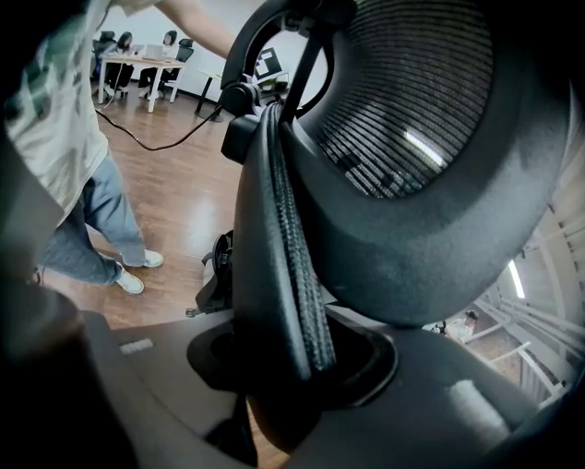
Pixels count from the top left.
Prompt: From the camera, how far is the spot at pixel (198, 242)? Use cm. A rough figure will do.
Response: About 100 centimetres.

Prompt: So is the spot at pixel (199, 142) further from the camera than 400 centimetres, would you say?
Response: No.

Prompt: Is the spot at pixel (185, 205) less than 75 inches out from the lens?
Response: Yes.

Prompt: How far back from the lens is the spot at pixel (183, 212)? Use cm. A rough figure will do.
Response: About 99 centimetres.

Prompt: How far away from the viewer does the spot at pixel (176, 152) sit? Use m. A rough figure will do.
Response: About 1.21 metres.

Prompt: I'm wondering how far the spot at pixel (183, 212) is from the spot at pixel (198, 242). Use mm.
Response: About 293 millimetres.

